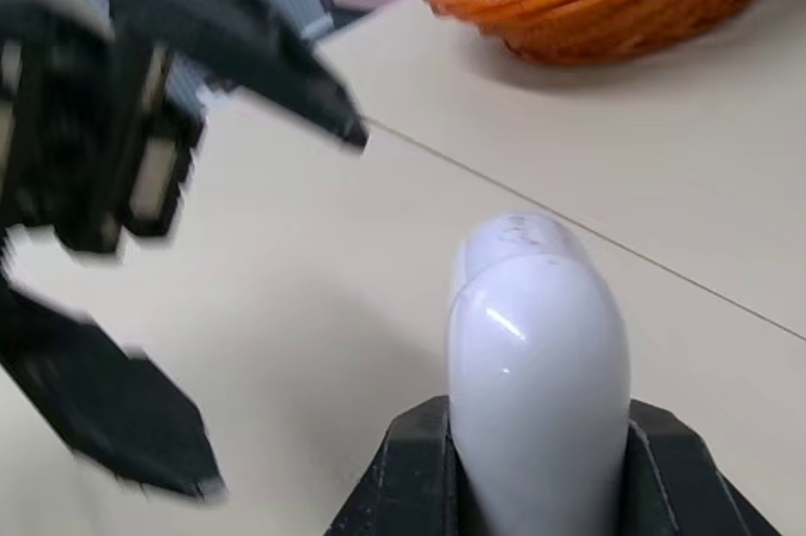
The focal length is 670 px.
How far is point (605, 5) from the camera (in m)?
0.398
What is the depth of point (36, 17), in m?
0.137
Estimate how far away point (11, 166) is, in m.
0.146
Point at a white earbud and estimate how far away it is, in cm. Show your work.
Pixel: (535, 330)
Endpoints: (451, 425), (627, 425)
Span in pixels = 627 - 451 = 176 px
Physical span ~ 2.0 cm
Depth = focal length * physical span / span in pixels = 670 * 2.0 / 176 = 7.6 cm
